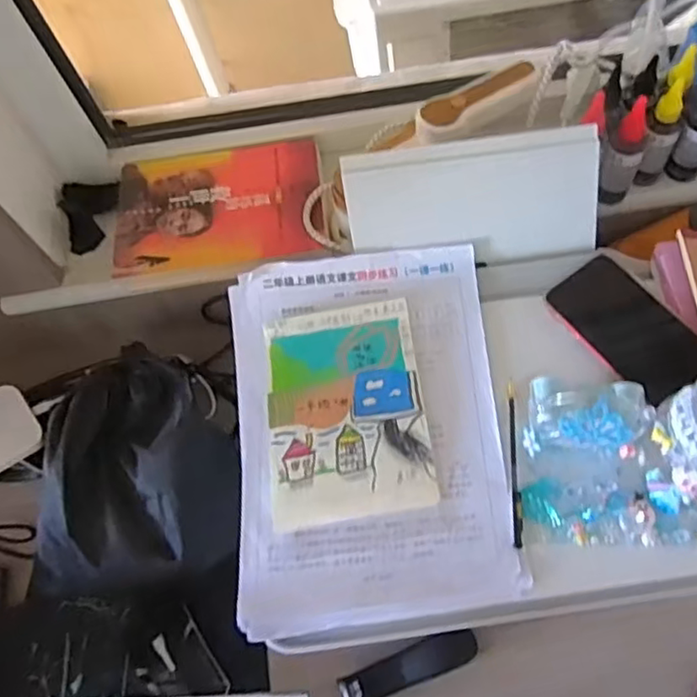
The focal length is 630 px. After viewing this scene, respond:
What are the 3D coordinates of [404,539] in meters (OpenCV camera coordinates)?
(0.048, 0.146, 0.486)

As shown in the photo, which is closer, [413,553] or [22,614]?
[413,553]

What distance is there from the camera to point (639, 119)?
1.791ft

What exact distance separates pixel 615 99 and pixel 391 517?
0.451m

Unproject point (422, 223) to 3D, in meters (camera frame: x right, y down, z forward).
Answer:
(0.073, -0.117, 0.573)

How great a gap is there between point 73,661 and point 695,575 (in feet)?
1.839

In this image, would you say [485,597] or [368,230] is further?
[368,230]

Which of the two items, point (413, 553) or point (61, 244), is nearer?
point (413, 553)

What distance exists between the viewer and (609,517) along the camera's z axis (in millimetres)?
465

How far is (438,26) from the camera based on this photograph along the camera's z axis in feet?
2.982

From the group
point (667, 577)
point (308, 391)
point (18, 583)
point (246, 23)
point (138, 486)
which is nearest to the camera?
point (667, 577)

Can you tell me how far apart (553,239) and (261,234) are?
28.7cm

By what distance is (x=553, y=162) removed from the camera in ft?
1.780

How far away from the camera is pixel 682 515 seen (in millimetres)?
460

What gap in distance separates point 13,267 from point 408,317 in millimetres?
389

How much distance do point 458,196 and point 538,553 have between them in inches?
12.27

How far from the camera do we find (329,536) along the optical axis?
0.498 meters

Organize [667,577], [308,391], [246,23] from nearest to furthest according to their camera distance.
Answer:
[667,577]
[308,391]
[246,23]

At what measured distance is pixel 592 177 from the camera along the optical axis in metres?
0.541

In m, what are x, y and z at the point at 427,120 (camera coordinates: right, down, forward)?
(0.079, -0.217, 0.581)

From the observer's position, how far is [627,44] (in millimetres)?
606

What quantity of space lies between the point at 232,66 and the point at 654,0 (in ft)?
3.430

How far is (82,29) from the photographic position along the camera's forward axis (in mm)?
1473
